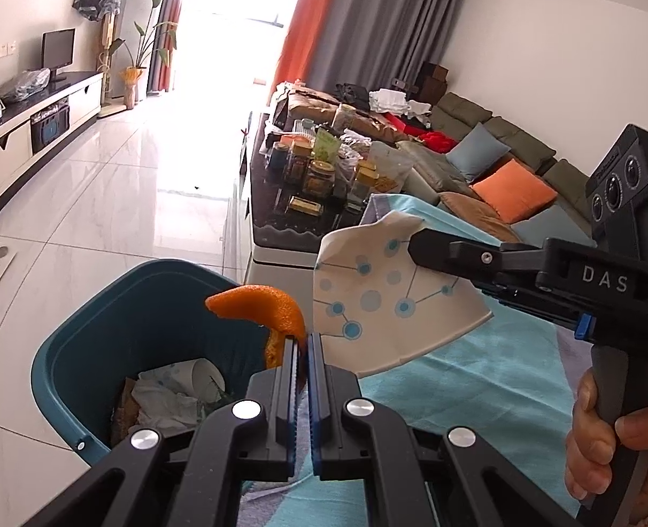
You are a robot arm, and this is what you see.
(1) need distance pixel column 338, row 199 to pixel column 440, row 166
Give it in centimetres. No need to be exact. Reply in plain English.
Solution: Estimated: 127 centimeters.
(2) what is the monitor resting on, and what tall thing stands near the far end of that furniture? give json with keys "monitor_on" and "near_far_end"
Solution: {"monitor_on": "low white cabinet with a dark top", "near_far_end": "potted plant"}
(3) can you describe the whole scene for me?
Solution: it's a bright living room with shiny pale floor tiles, a low cabinet along the left and a sofa with colorful cushions on the right. a cluttered dark table sits in the middle, with orange and grey curtains behind it. up close, a gripper holds a piece of orange peel by a teal bin, while a second gripper marked DAS holds a patterned cloth or paper.
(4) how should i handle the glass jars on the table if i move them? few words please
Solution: grip gently, keep upright
